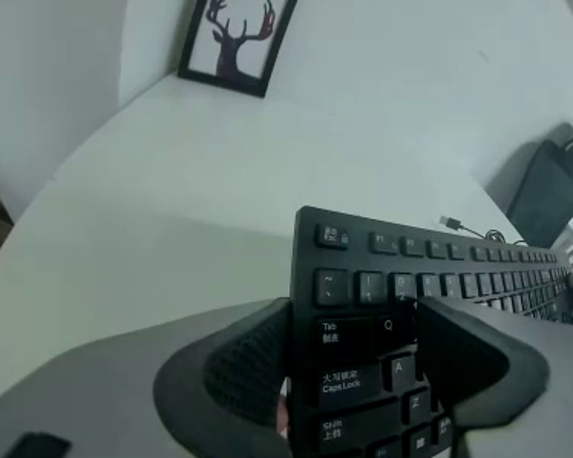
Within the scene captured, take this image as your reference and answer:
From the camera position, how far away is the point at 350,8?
0.28 m

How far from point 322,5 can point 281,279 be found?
16.65 inches

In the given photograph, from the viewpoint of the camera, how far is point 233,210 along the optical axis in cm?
21.2

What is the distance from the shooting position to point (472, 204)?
40.2 centimetres

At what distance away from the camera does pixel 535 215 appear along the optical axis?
53.0 cm

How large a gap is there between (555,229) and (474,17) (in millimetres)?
964

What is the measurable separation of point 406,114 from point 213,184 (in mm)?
445

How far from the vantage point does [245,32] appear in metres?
0.30

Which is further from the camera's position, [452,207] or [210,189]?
[452,207]

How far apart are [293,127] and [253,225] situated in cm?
21.0

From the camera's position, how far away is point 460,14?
238 mm

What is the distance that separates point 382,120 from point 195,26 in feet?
1.33

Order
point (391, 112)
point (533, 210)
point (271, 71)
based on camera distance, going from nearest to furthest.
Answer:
point (271, 71), point (391, 112), point (533, 210)

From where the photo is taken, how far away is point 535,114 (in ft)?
1.20

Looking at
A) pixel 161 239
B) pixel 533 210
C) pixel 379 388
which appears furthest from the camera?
pixel 533 210

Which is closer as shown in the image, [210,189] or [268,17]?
[210,189]

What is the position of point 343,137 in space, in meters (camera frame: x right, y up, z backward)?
(0.099, 0.166, -0.386)

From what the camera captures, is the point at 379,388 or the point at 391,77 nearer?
the point at 379,388

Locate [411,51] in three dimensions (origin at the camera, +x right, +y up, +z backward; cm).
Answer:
(22.5, 34.5, -31.8)

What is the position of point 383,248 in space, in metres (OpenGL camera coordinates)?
(0.048, -0.011, -0.111)

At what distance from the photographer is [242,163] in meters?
0.26

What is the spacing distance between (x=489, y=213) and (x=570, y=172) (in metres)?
0.54

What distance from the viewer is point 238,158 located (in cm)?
25.9
